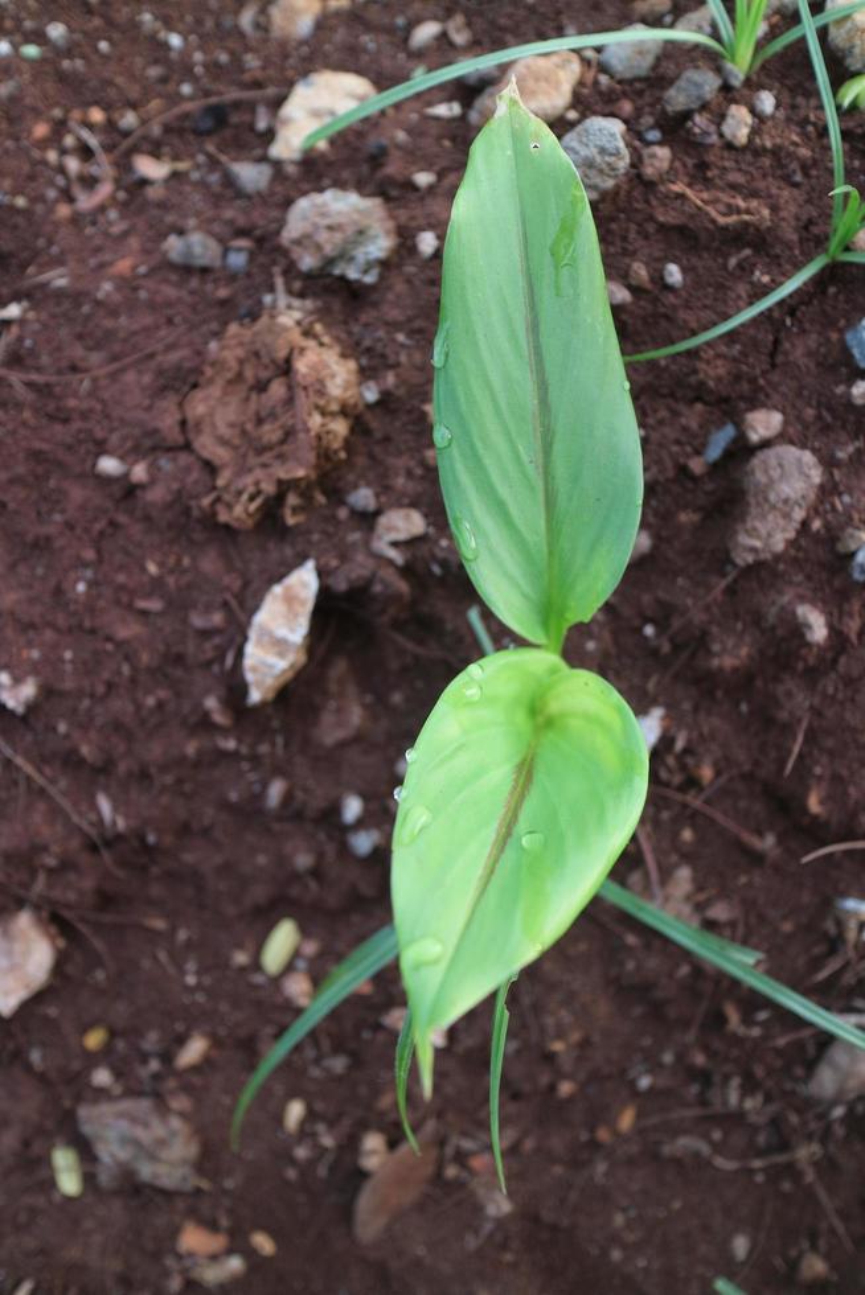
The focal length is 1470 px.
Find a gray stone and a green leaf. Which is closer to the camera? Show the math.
Gray stone: pixel (774, 502), depth ≈ 33.3 cm
Green leaf: pixel (532, 386), depth ≈ 28.6 cm
Comparison: 28.6 < 33.3
Closer to the camera: green leaf
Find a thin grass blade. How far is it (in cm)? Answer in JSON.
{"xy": [497, 60], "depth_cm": 32.0}
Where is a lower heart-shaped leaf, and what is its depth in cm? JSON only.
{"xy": [507, 826], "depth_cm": 25.8}
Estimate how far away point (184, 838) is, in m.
0.36
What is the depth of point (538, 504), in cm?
29.6
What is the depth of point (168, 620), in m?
0.35
